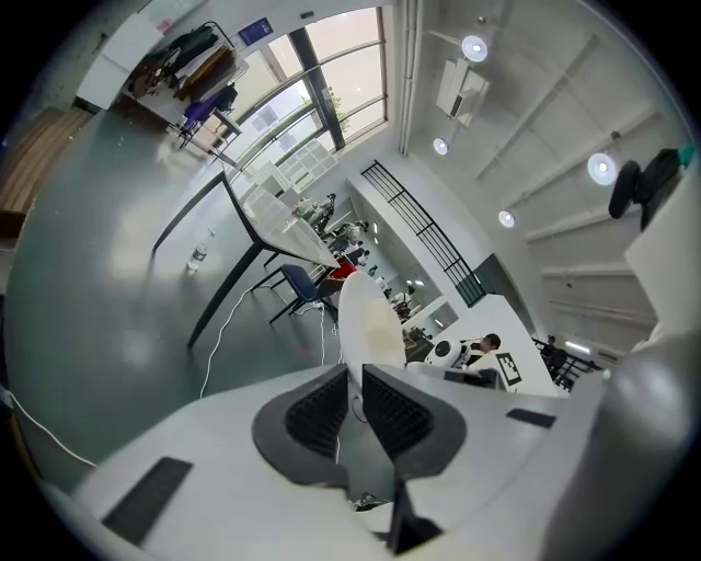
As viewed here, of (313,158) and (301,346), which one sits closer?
(301,346)

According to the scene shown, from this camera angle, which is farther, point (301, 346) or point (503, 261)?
point (503, 261)

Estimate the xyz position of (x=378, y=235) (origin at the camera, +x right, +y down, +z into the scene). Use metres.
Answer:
(1.129, -2.098, 7.072)

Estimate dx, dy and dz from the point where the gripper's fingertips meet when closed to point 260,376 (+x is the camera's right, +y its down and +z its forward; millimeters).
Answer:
(-603, 550, 788)

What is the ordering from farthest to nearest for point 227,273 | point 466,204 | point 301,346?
point 466,204 > point 301,346 > point 227,273

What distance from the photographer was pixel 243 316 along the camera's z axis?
111.6 cm

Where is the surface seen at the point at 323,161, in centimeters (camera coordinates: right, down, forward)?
(-67.0, -279.0, 328.1)

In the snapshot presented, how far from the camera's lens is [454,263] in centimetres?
512.1

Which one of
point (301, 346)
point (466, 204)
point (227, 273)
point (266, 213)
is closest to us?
point (266, 213)

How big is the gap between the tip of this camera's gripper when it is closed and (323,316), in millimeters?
2434

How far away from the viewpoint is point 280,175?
10.092ft

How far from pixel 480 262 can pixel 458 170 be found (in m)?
3.474

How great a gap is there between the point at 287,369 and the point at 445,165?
7.375 metres

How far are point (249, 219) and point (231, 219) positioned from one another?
1.747m

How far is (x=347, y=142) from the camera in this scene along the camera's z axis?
4345 mm

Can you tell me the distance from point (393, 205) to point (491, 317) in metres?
4.710

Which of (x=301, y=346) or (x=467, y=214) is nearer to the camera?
(x=301, y=346)

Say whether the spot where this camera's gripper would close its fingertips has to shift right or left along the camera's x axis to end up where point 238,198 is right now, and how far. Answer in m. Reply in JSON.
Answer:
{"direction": "left", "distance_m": 0.481}

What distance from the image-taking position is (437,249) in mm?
5229

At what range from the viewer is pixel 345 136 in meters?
4.153

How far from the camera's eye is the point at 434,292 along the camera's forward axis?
18.296ft

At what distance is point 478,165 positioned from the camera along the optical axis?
4119 millimetres

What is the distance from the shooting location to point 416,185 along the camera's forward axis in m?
5.250

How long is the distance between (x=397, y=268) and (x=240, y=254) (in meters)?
6.289

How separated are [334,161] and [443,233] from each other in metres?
4.093

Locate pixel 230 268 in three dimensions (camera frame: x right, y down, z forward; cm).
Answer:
(-109.9, -12.3, 128.9)

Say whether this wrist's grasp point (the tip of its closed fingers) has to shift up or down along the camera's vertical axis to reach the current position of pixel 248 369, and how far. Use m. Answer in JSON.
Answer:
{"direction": "down", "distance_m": 0.489}
